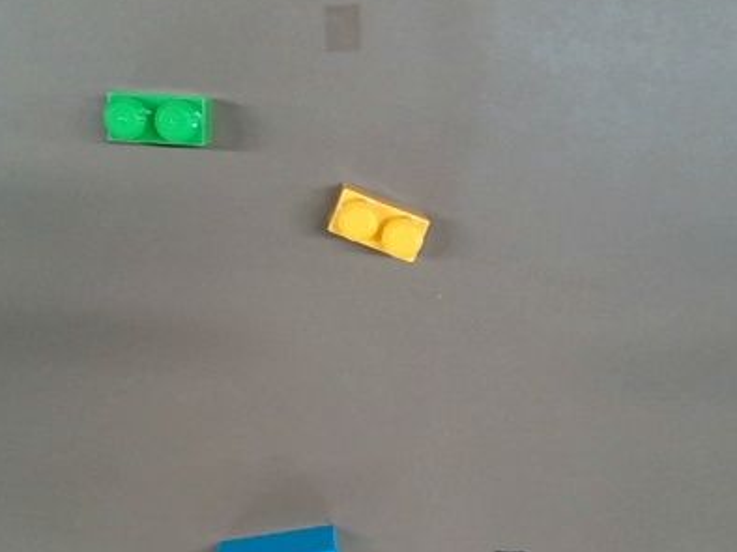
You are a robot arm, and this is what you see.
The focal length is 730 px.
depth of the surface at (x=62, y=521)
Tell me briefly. I'd estimate 562 mm.
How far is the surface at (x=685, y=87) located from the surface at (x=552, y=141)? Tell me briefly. roughly 99 mm
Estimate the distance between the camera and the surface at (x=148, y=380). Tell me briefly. Its depth is about 541 mm.
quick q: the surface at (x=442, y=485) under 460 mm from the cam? No.
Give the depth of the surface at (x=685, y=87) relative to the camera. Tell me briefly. I'd estimate 521 mm.
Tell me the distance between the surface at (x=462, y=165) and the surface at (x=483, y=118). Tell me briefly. Roughly 35 mm in a straight line.
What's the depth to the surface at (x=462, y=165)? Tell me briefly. That's 522 mm.
